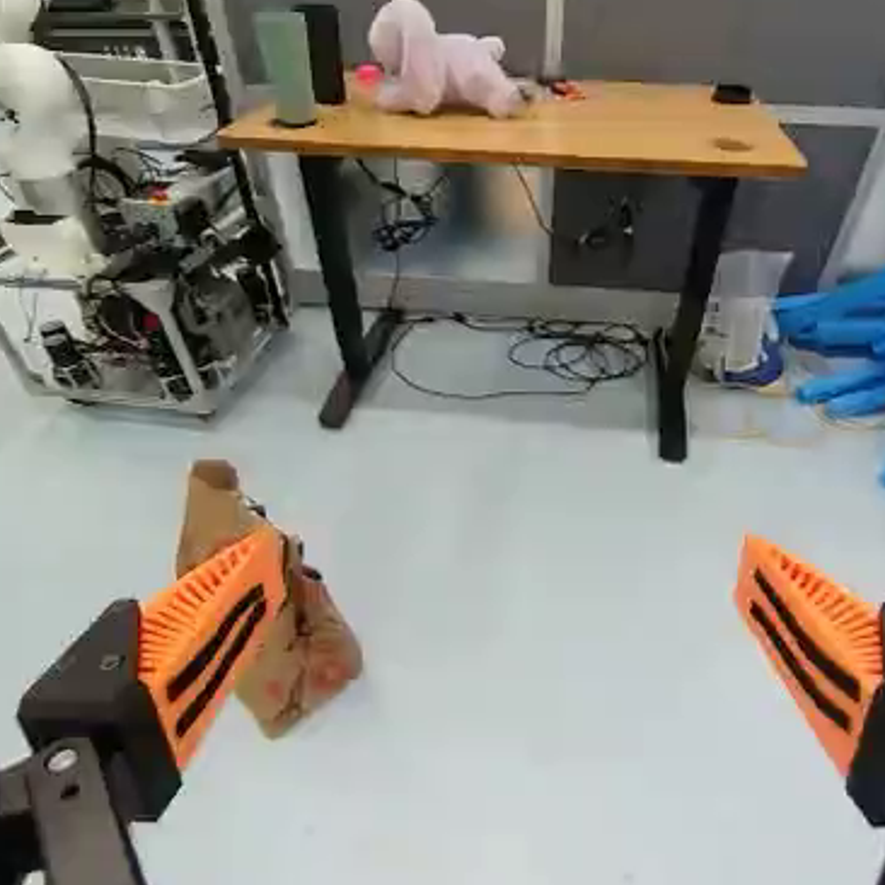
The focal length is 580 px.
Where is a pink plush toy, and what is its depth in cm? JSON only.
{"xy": [434, 68], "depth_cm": 106.8}
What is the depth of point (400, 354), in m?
1.750
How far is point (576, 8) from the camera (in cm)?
132.1
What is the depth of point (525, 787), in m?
0.886
